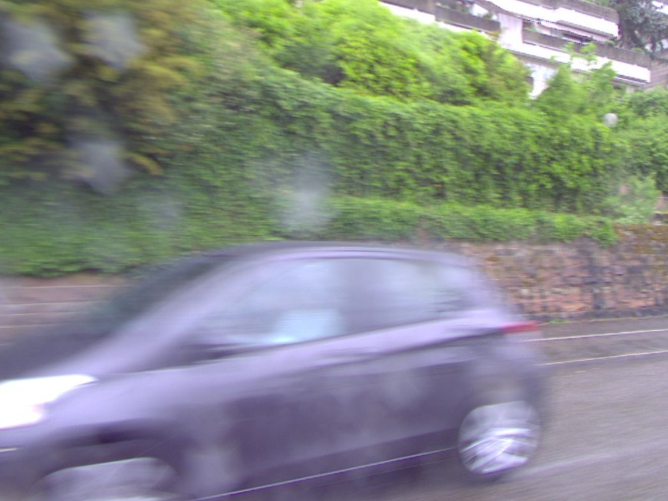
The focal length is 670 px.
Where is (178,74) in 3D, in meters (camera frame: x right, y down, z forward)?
(-2.06, -2.23, 8.78)

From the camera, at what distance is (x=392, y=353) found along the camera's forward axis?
391 centimetres

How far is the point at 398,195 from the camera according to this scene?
1203 cm

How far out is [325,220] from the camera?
1048cm

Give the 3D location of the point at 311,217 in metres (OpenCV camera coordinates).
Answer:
(-0.35, -0.49, 10.33)

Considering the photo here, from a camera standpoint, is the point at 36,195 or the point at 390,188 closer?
the point at 36,195

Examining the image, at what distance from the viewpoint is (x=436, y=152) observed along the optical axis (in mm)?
12556

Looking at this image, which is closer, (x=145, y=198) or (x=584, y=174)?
(x=145, y=198)

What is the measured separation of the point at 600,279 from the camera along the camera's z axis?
14.0 m

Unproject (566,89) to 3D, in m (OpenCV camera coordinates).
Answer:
(4.81, -3.21, 14.07)

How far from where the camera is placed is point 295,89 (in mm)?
10778

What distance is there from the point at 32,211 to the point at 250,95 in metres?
3.62

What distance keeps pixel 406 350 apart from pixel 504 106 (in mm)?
10602

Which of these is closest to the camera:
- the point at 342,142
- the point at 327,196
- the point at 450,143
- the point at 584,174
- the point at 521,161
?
the point at 327,196

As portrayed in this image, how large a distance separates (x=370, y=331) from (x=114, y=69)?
18.7 ft

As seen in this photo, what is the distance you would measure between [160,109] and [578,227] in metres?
9.17

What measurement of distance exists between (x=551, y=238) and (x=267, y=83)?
652 cm

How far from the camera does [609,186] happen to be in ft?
52.2

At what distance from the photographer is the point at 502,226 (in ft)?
41.2

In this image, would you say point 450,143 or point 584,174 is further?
point 584,174

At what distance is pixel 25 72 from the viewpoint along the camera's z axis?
770 centimetres

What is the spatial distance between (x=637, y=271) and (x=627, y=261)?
0.35 meters

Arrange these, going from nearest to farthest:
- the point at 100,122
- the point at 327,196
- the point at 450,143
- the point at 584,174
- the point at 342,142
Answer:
the point at 100,122 → the point at 327,196 → the point at 342,142 → the point at 450,143 → the point at 584,174
